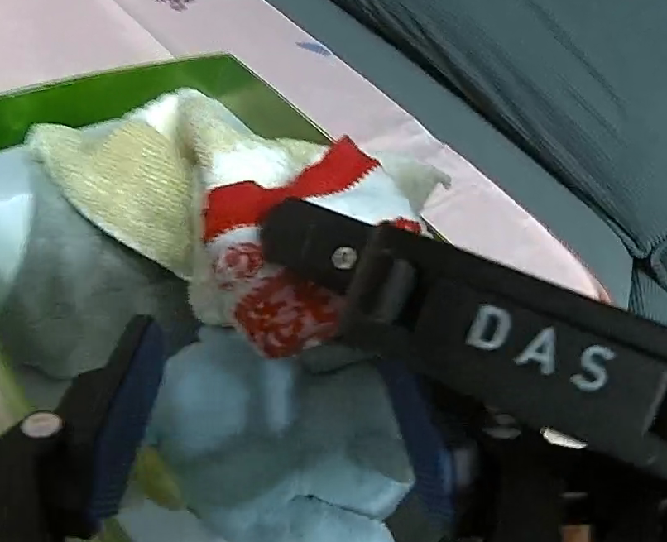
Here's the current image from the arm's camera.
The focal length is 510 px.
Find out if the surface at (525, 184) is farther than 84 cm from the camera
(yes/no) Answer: no
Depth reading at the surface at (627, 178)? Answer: 56.4 cm
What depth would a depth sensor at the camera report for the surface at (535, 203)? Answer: 53.6 cm
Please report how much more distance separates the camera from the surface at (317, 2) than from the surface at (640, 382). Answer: 59.2 cm
